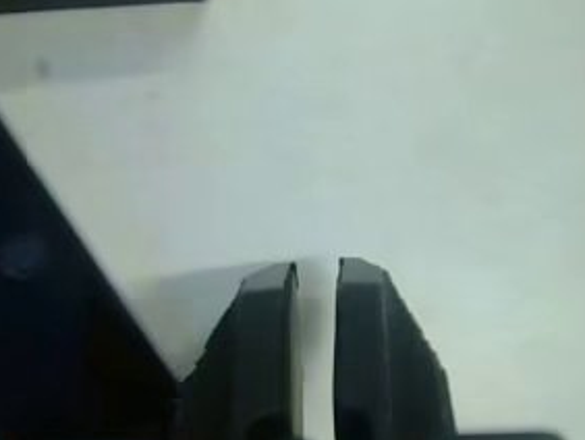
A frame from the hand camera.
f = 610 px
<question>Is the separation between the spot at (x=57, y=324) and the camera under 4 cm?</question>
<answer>no</answer>
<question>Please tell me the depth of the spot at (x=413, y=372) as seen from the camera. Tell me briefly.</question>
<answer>8.1 cm or so.</answer>
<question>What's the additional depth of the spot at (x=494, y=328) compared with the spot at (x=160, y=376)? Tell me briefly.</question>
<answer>I'd say 3.2 cm.</answer>
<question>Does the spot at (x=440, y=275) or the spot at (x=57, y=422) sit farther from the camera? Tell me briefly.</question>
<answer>The spot at (x=440, y=275) lies farther out.</answer>
